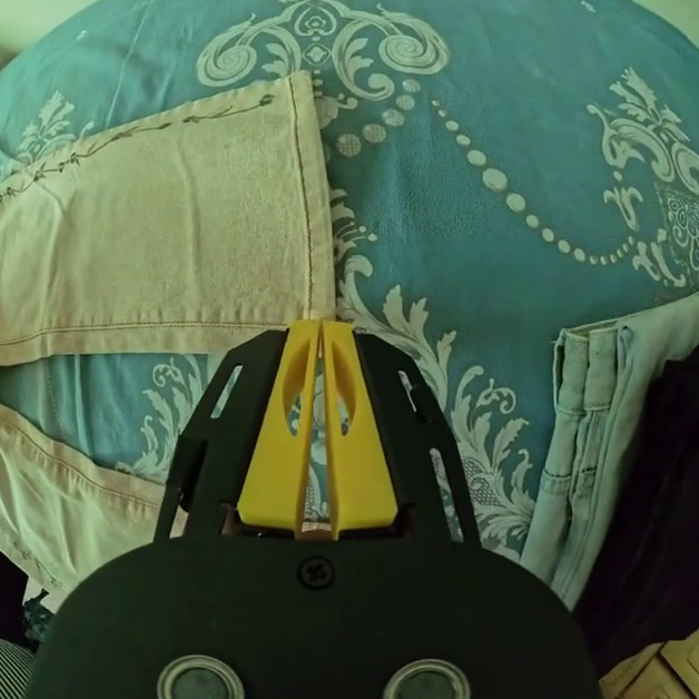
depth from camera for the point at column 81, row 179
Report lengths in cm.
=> 20.7 cm or so.
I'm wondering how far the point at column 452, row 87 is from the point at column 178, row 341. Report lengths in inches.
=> I'd say 11.5 in.
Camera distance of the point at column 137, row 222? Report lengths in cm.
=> Close to 20.3 cm.
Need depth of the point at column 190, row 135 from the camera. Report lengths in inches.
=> I'd estimate 7.9 in.
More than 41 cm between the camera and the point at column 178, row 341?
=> No.
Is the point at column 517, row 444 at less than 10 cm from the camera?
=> No.
